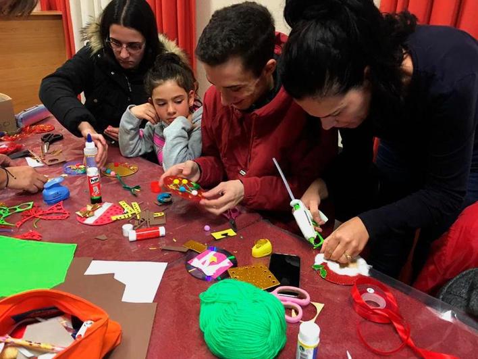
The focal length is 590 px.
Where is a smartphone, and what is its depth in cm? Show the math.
Pixel: (285, 269)
Edge pixels: (274, 253), (298, 286)
Span in the image = sqrt((298 - 274)^2 + (286 - 253)^2) = 41 px
Real span ≈ 9.5 cm
Distance = focal length * real span / span in the image = 590 * 9.5 / 41 = 136.7 cm
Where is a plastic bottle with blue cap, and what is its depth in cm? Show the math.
Pixel: (90, 152)
Edge pixels: (89, 133), (91, 166)
Span in the image = sqrt((91 - 89)^2 + (166 - 133)^2) = 33 px
Real span ≈ 9.4 cm
Distance = focal length * real span / span in the image = 590 * 9.4 / 33 = 168.1 cm
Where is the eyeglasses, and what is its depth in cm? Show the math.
Pixel: (127, 46)
Edge pixels: (106, 42), (142, 48)
Span in the image = sqrt((142 - 106)^2 + (48 - 42)^2) = 36 px
Real span ≈ 12.6 cm
Distance = focal length * real span / span in the image = 590 * 12.6 / 36 = 206.5 cm
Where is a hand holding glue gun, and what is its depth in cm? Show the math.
Pixel: (303, 215)
Edge pixels: (273, 158), (320, 245)
Span in the image = sqrt((320 - 273)^2 + (245 - 158)^2) = 99 px
Real span ≈ 24.2 cm
Distance = focal length * real span / span in the image = 590 * 24.2 / 99 = 144.2 cm
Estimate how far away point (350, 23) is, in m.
1.257
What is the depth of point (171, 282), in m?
1.330
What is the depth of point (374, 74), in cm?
131.0
